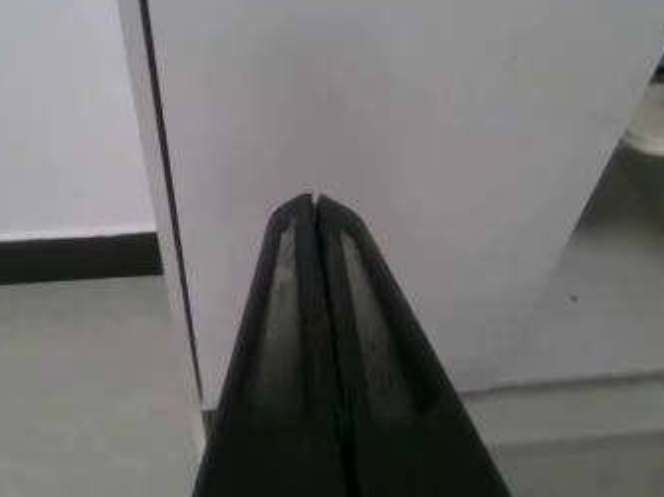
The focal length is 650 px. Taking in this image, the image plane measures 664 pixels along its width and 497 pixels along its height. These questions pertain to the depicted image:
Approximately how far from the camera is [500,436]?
67.9cm

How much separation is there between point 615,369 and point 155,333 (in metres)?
0.457

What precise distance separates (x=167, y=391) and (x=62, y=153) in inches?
10.56

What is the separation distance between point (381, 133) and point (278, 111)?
0.180 feet

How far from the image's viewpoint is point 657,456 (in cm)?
69.7

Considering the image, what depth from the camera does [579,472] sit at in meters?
0.677

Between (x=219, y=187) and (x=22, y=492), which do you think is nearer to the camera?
(x=219, y=187)

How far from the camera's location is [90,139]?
0.603m

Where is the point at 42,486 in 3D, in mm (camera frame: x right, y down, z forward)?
(-282, 232, 595)

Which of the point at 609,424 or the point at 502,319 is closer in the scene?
the point at 502,319

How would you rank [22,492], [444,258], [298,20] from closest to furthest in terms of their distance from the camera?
[298,20], [444,258], [22,492]

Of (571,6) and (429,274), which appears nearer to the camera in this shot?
(571,6)

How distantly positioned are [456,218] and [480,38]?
115 mm

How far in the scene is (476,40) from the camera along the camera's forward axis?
0.296 m

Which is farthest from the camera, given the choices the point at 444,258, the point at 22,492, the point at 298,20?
the point at 22,492

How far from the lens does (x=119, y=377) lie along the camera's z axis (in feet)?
2.193

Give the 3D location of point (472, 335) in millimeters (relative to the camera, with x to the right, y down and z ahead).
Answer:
(100, 63, 480)

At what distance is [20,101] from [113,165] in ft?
0.351

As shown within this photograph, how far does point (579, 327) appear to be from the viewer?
60.6 cm

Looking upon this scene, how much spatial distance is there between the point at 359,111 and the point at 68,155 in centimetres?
40.6

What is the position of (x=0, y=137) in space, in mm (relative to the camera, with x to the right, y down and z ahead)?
(-318, -107, 584)

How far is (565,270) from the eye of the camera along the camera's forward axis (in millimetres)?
642

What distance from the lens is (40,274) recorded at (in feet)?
2.282
